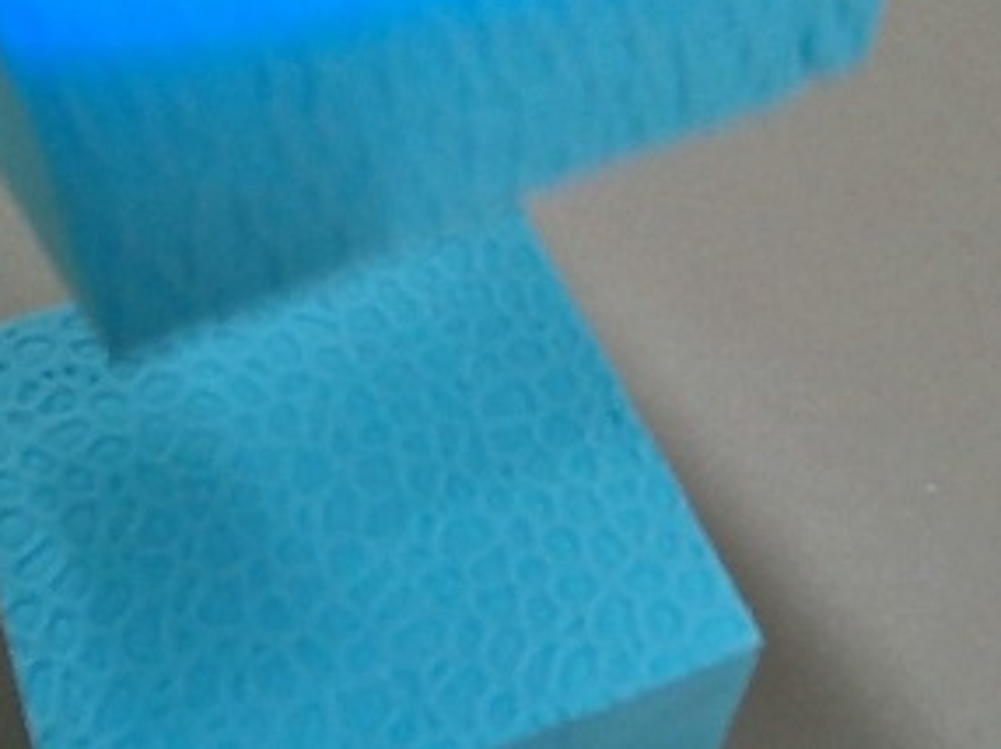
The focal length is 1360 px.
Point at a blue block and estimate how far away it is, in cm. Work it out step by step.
Pixel: (383, 635)
Endpoints: (27, 705), (702, 536)
Size in pixels = √((702 - 27)² + (705 - 536)²) = 696 px
Physical size ≈ 5.8 cm
Distance from the camera = focal length × physical size / size in pixels = 1360 × 5.8 / 696 = 11.3 cm
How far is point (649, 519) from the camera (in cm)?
12.0
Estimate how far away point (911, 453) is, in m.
0.196
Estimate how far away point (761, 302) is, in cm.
21.0
